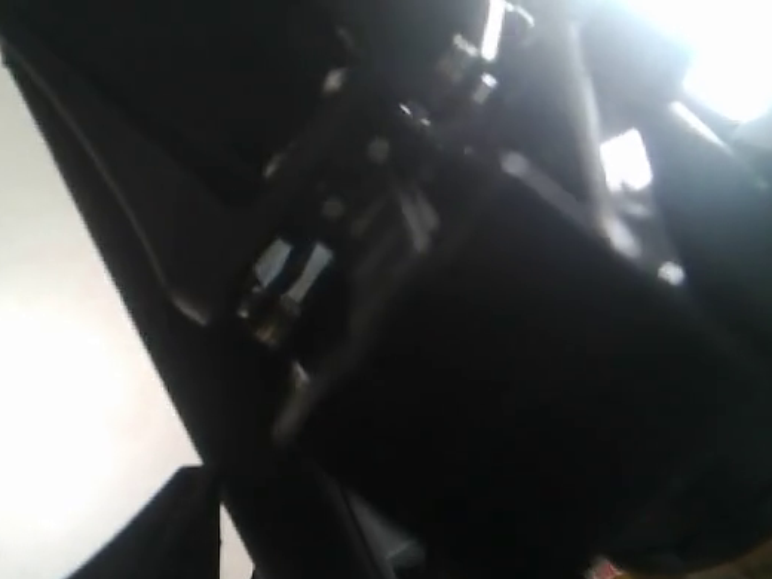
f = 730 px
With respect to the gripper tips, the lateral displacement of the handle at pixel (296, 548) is 0.5 cm to the left.
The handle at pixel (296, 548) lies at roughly 10.6 cm from the camera.
